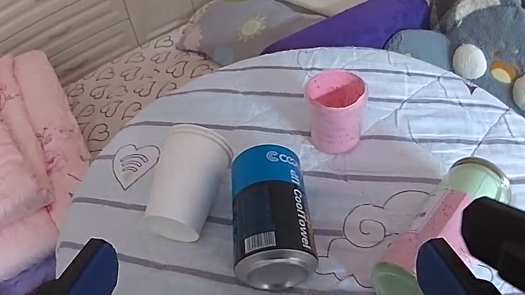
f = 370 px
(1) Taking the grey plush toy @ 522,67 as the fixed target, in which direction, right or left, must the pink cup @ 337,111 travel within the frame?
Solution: right
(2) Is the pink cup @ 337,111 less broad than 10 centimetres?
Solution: yes
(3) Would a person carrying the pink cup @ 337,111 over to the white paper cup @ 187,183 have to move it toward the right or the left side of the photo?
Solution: left
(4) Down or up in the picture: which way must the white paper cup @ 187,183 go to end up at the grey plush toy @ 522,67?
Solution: up
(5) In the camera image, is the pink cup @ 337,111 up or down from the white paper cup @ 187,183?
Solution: up
